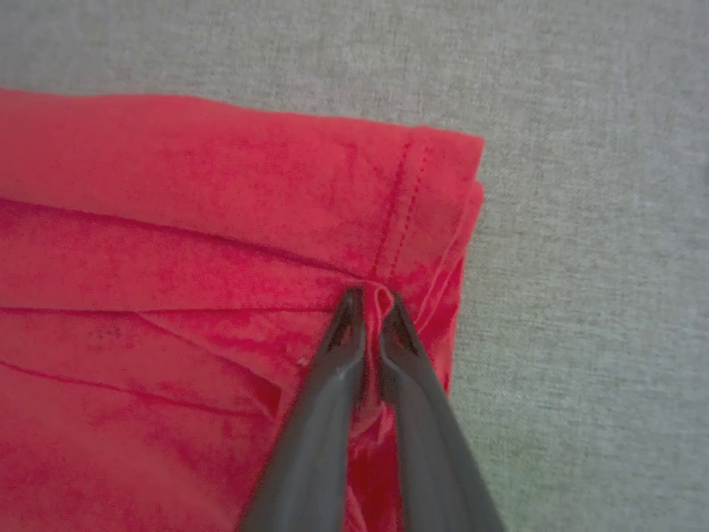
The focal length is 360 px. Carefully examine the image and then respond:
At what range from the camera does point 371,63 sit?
10.8 cm

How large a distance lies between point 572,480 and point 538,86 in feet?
0.360

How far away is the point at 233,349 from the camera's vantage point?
96 millimetres

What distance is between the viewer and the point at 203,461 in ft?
0.319

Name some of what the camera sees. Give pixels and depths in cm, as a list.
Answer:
- stitched hem (405, 199): 9.3 cm

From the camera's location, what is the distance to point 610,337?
97 millimetres

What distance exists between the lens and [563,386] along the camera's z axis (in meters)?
0.096

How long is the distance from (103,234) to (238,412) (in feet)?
0.203

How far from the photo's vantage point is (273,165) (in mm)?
97

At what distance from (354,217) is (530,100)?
62mm

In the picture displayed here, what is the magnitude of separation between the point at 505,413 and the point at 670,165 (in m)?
0.084

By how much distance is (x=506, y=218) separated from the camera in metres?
0.101

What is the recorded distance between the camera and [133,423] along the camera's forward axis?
9.9 cm

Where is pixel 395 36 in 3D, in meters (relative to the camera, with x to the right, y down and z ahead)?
(0.013, -0.069, 0.109)

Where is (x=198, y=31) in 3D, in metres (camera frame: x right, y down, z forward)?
(-0.049, -0.074, 0.113)
